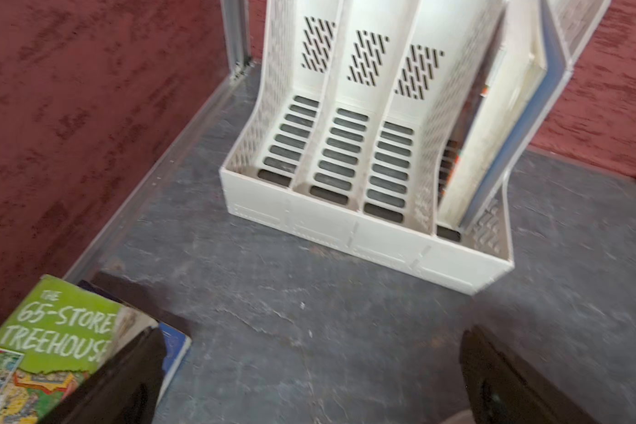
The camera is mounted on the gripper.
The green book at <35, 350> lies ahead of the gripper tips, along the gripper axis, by 11.3 centimeters.
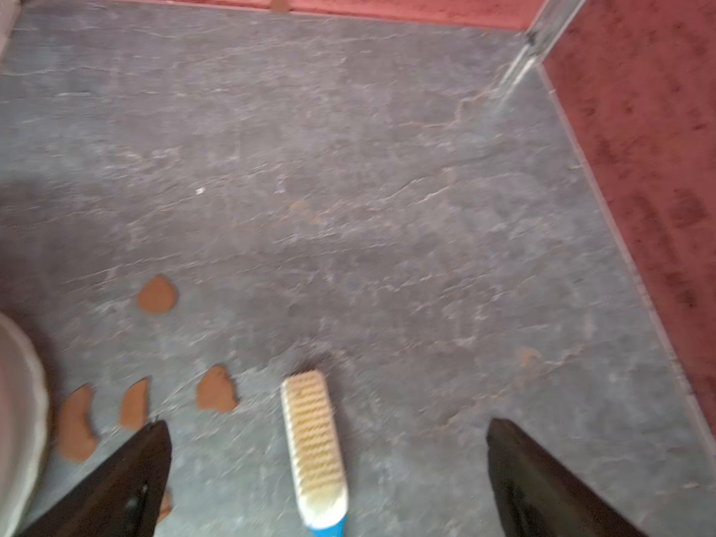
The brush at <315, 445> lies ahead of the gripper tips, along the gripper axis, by 9.2 centimeters.
